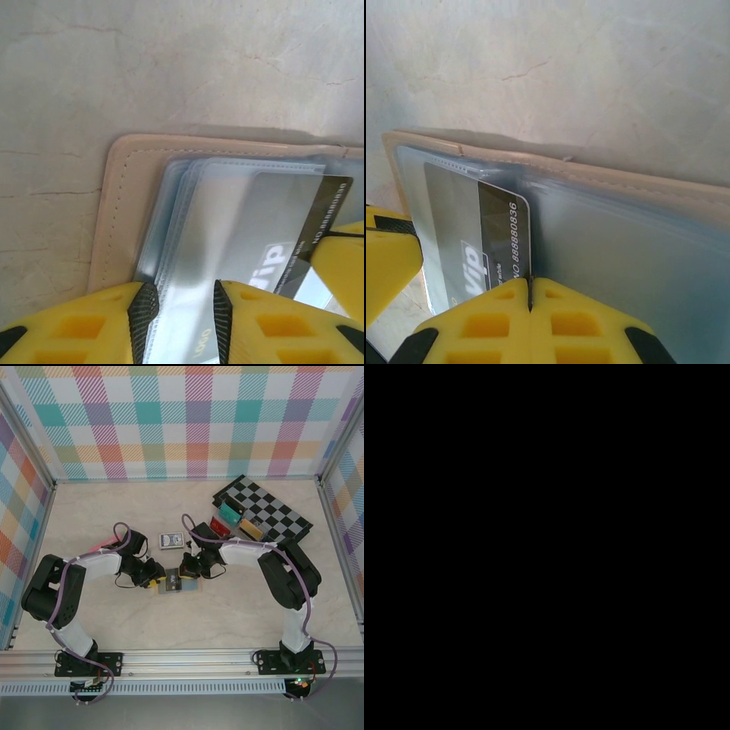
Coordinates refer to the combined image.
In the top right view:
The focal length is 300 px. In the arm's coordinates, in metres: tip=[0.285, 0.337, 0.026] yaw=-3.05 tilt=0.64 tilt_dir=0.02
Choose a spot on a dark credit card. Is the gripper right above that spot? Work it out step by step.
Dark credit card: pixel (502, 235)
Where the gripper would land: (553, 271)
Error right in the image ≈ -0.017 m
Error up in the image ≈ 0.012 m
Image right, in the arm's axes = (cos(yaw), sin(yaw)) = (cos(-3.05), sin(-3.05)) = (-0.996, -0.091)
Image up, in the arm's axes = (-sin(yaw), cos(yaw)) = (0.091, -0.996)
Move = error right · image right + error up · image up = -0.017 · (-0.996, -0.091) + 0.012 · (0.091, -0.996) = (0.018, -0.010) m
New position = tip + move = (0.285, 0.337) + (0.018, -0.010) = (0.303, 0.327) m
Length of the move = √(0.018² + (-0.010)²) = 0.021 m
Lined up (within 0.02 m)? 0.021 ≥ 0.02, so no
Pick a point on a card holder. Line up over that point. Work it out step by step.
Card holder: pixel (651, 187)
Where the gripper would land: (553, 271)
Error right in the image ≈ 0.027 m
Error up in the image ≈ 0.039 m
Image right, in the arm's axes = (cos(yaw), sin(yaw)) = (cos(-3.05), sin(-3.05)) = (-0.996, -0.091)
Image up, in the arm's axes = (-sin(yaw), cos(yaw)) = (0.091, -0.996)
Move = error right · image right + error up · image up = 0.027 · (-0.996, -0.091) + 0.039 · (0.091, -0.996) = (-0.023, -0.041) m
New position = tip + move = (0.285, 0.337) + (-0.023, -0.041) = (0.262, 0.296) m
Length of the move = √((-0.023)² + (-0.041)²) = 0.047 m
Lined up before the move (within 0.02 m)? 0.047 ≥ 0.02, so no
